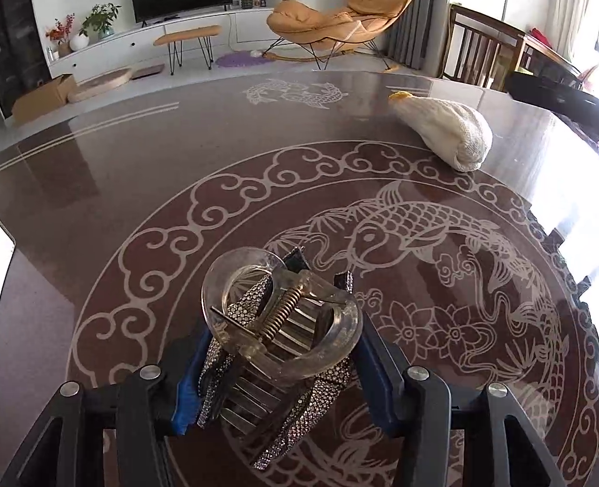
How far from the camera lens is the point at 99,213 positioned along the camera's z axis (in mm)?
172

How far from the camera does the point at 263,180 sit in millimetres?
195

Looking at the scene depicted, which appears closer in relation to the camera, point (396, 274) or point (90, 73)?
point (396, 274)

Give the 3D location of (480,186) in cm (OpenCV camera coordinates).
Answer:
(15.7, -4.9, 21.0)

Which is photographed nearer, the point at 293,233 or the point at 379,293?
the point at 379,293

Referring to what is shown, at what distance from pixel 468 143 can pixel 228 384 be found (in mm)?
230

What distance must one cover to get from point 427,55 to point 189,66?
1937 mm

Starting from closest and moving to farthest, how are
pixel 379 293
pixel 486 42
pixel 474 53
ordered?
pixel 379 293 < pixel 486 42 < pixel 474 53

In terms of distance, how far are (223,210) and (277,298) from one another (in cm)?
9.5

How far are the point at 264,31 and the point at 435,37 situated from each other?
4.711 feet

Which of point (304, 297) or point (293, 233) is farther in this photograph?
point (293, 233)

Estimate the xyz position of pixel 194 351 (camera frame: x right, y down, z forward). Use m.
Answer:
(-0.033, 0.034, 0.082)

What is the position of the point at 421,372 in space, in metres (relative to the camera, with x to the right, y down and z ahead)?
(0.037, 0.039, 0.075)

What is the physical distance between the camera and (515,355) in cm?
12.0

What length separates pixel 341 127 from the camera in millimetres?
249

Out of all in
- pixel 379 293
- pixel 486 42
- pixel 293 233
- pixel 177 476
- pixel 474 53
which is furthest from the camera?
pixel 474 53

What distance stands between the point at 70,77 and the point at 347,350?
2894 millimetres

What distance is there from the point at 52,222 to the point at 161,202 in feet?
0.338

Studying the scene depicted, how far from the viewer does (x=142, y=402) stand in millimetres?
58

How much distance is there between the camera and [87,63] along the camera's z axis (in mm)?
1640

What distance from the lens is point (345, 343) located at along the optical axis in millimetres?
88

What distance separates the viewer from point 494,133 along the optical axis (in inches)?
11.24

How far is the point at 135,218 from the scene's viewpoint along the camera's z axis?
0.558 feet
